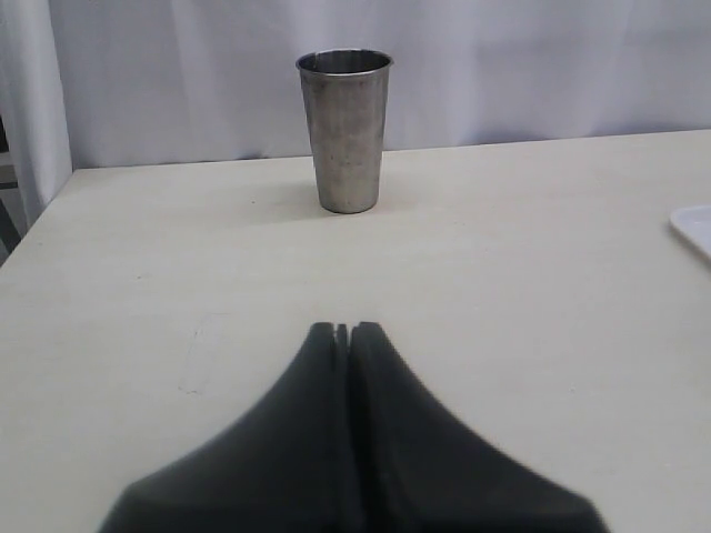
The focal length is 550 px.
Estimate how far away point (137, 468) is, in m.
0.309
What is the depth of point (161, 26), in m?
0.585
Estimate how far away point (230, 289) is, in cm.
44.9
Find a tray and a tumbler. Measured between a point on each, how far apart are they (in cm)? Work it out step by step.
Tray: at (694, 228), depth ≈ 50.2 cm
Tumbler: at (346, 127), depth ≈ 49.3 cm
Difference across the image ≈ 33.0 cm
Depth difference = 50.2 - 49.3 = 0.9 cm
Straight-line distance = √(difference across the image² + depth difference²) = √(33.0² + 0.9²) = 33.0 cm
